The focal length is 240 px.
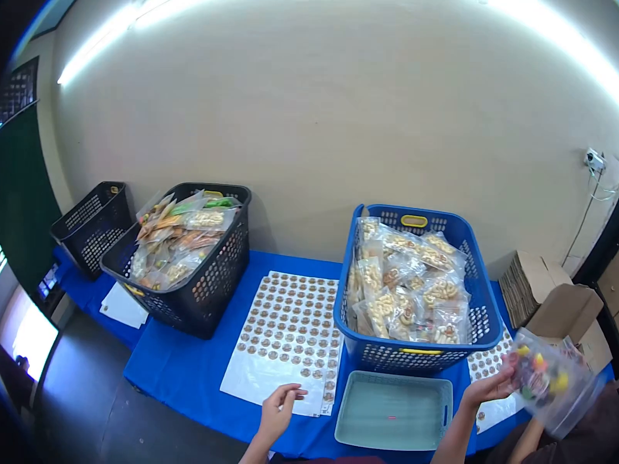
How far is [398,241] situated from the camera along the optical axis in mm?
763

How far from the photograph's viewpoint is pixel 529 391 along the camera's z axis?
14.5cm

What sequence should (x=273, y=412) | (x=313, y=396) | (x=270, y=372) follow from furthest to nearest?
(x=270, y=372) → (x=313, y=396) → (x=273, y=412)

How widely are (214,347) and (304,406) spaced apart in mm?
390

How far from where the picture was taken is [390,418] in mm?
497

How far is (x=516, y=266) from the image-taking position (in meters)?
0.772

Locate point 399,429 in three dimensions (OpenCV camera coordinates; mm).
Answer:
(239, 576, 471)

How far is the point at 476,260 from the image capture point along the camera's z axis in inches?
25.05

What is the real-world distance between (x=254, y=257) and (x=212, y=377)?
633 mm

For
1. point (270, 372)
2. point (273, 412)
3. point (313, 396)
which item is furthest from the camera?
point (270, 372)

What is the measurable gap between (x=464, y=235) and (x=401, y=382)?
569mm

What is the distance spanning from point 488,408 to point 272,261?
1099 millimetres

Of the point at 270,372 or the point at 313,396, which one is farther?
the point at 270,372

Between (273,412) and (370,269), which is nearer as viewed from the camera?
(273,412)

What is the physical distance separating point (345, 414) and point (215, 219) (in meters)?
0.758

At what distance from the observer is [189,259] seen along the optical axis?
0.692m

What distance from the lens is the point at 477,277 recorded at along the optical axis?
0.608 metres

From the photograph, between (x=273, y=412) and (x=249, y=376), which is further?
(x=249, y=376)

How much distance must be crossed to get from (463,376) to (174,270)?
1023 millimetres

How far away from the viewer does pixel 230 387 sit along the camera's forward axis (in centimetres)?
59.6

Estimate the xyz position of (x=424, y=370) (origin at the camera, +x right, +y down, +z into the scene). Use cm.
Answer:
(32.6, 41.2, 54.9)

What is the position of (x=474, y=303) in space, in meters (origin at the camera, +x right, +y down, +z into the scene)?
(0.498, 0.221, 0.570)

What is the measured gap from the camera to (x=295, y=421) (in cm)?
50.6
